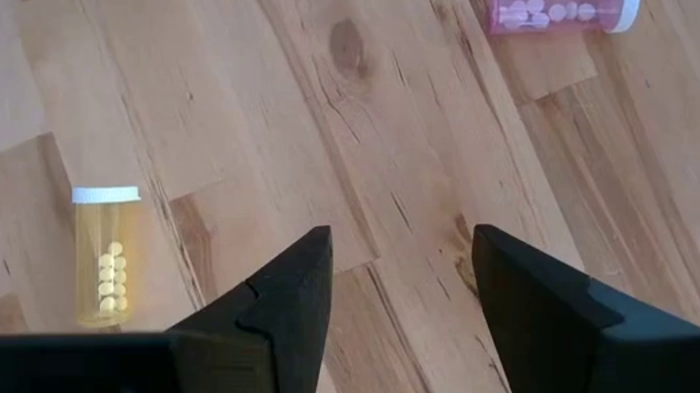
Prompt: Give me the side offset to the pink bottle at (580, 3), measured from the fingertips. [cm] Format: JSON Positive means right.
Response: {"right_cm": 9.1}

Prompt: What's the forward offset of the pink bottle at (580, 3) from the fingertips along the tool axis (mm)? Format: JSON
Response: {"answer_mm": 127}

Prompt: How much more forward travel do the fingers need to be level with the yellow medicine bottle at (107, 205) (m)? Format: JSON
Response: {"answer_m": 0.085}

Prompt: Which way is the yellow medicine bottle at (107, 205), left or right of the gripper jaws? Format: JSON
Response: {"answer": "left"}

